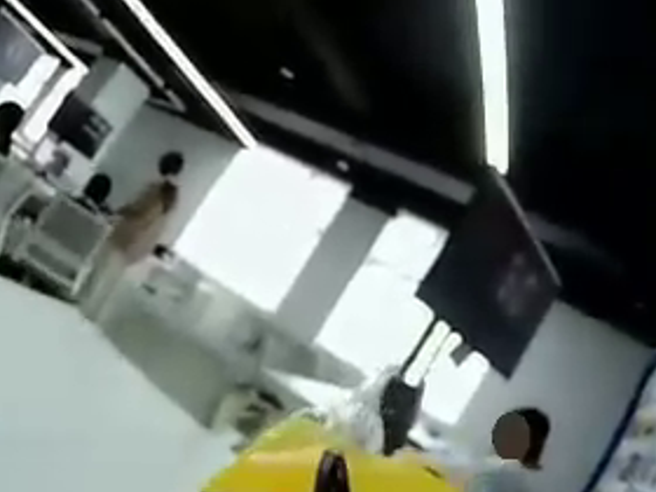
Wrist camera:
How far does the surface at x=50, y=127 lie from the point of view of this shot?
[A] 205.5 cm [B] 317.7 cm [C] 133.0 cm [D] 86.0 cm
B
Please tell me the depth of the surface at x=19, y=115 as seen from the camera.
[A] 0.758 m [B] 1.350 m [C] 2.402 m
C
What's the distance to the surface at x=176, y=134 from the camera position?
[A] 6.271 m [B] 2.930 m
A
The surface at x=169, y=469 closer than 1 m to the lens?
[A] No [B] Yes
B
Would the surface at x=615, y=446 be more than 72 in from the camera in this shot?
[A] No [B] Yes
B
